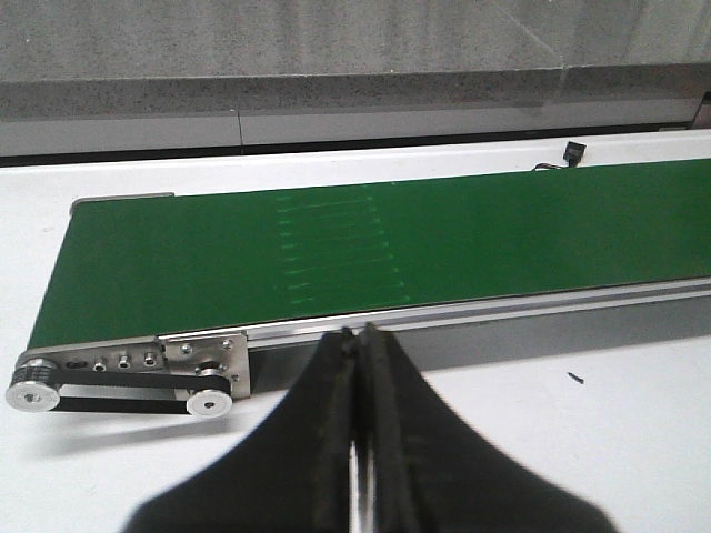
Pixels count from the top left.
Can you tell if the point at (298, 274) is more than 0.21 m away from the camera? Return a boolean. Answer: True
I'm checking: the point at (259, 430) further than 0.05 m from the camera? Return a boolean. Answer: True
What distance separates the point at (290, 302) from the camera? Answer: 0.364 m.
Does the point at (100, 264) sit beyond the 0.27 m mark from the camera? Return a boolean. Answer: True
